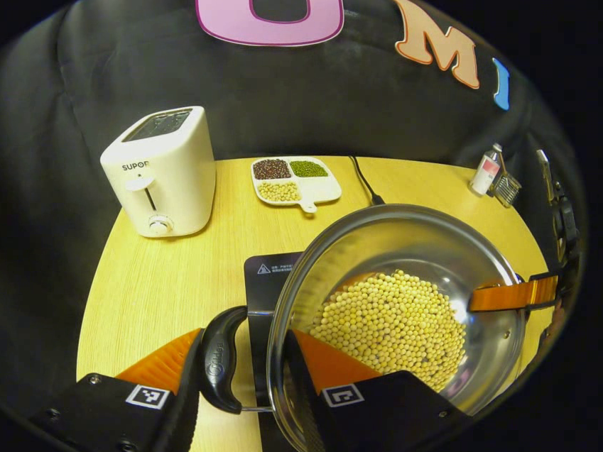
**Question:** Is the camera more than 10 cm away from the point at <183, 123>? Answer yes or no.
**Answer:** yes

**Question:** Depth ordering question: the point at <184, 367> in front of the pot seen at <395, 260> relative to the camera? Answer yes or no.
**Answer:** yes

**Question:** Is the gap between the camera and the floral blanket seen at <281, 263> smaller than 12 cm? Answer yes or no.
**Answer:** This image doesn't seem to have a floral blanket in it.

